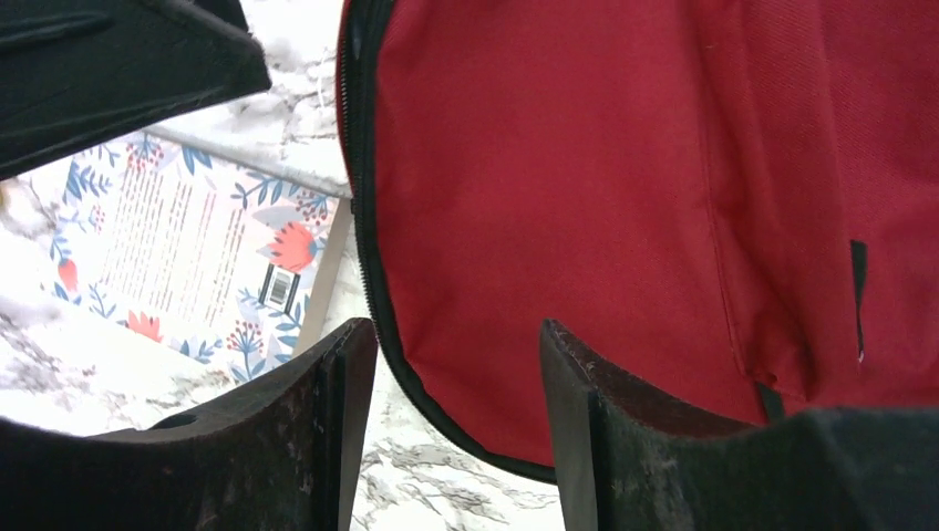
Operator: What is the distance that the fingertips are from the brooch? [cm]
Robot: Not in view
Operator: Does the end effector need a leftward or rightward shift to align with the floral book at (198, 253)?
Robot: Left
